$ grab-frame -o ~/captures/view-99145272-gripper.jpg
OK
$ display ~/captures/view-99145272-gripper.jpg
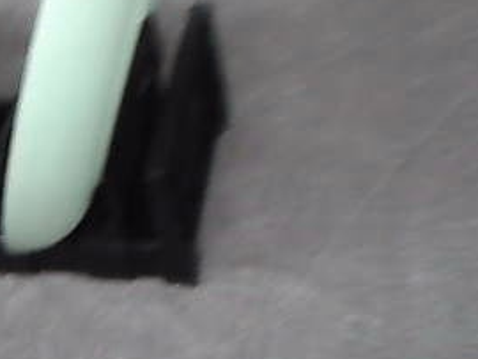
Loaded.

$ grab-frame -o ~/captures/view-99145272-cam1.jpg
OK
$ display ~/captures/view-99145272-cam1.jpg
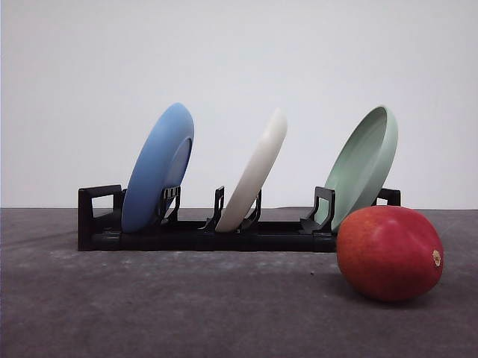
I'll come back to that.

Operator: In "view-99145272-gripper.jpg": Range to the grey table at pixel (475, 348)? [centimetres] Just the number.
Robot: 34.8
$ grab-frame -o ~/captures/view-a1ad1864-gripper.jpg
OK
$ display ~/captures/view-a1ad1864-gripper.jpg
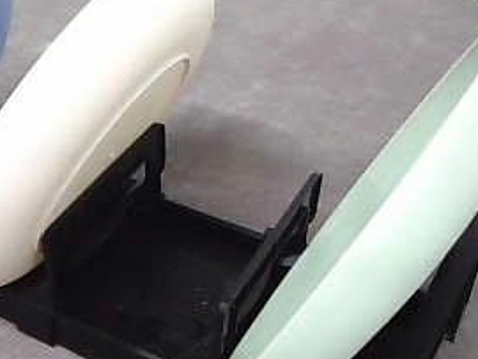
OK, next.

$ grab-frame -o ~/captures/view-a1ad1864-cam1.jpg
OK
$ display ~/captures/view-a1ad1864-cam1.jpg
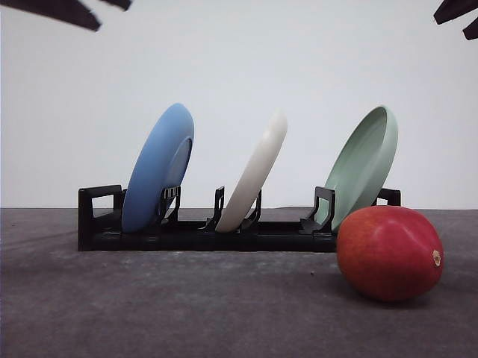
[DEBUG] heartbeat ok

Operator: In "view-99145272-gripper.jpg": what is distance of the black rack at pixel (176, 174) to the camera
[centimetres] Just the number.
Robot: 35.0
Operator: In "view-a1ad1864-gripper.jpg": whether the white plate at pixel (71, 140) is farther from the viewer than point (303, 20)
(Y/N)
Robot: N
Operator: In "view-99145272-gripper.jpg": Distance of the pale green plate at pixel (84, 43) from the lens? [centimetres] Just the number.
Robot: 27.2
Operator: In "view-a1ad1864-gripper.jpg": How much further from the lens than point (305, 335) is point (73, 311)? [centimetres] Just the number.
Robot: 14.7
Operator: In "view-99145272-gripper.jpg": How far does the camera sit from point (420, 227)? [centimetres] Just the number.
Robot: 39.5
